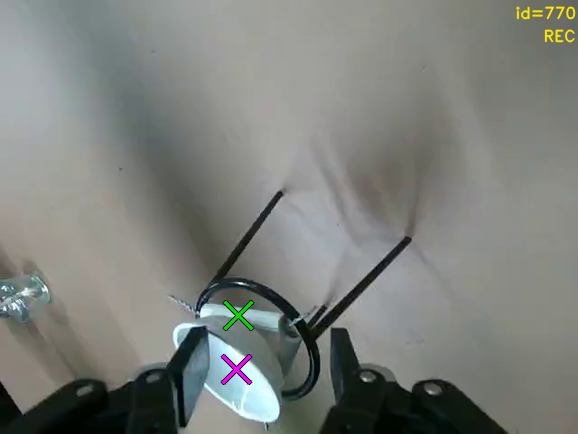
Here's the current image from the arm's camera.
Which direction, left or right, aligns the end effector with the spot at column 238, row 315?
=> left
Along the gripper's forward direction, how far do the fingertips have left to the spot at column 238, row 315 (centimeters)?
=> 3.2 centimetres
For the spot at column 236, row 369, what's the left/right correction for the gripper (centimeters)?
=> 1.6 centimetres to the left
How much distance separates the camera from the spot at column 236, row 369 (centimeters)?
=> 16.0 centimetres
